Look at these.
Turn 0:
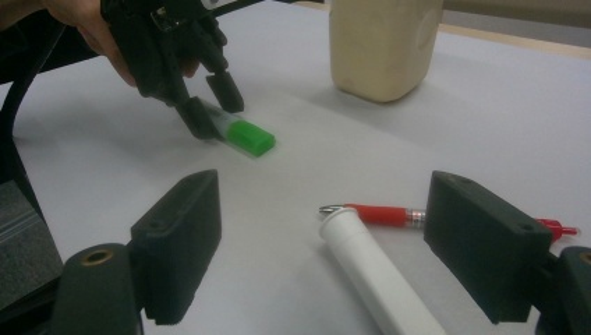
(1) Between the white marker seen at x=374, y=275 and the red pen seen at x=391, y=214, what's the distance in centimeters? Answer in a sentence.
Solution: Between the white marker seen at x=374, y=275 and the red pen seen at x=391, y=214, the distance is 5.1 cm.
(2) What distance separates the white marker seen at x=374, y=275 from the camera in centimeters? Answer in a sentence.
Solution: The white marker seen at x=374, y=275 lies at roughly 15.2 cm from the camera.
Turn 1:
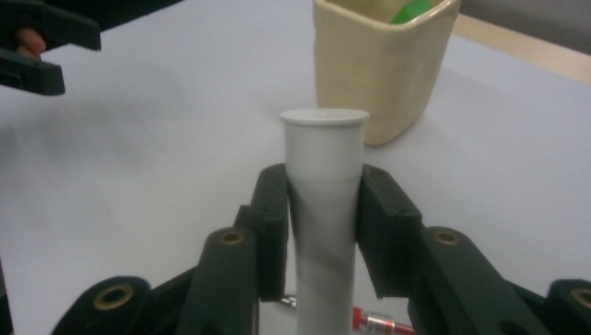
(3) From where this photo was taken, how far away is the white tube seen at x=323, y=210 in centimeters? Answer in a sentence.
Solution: The white tube seen at x=323, y=210 sits 7.8 cm from the camera.
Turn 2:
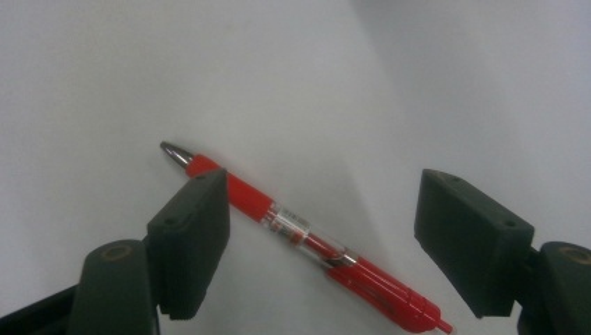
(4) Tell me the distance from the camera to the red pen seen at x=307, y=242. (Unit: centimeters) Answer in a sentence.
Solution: Judging by eye, the red pen seen at x=307, y=242 is 13.1 cm from the camera.
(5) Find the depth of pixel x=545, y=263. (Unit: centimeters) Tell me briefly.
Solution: Measured from the camera, pixel x=545, y=263 is 6.2 cm away.
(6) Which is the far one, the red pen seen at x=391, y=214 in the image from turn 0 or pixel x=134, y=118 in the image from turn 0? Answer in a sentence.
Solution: From the camera's viewpoint, the farther of the red pen seen at x=391, y=214 in the image from turn 0 and pixel x=134, y=118 in the image from turn 0 is pixel x=134, y=118 in the image from turn 0.
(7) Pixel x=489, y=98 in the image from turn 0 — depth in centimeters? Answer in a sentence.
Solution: Pixel x=489, y=98 in the image from turn 0 lies at roughly 29.8 cm from the camera.
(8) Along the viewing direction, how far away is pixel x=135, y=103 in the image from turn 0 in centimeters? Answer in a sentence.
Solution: In camera coordinates, pixel x=135, y=103 in the image from turn 0 has a depth of 34.5 cm.
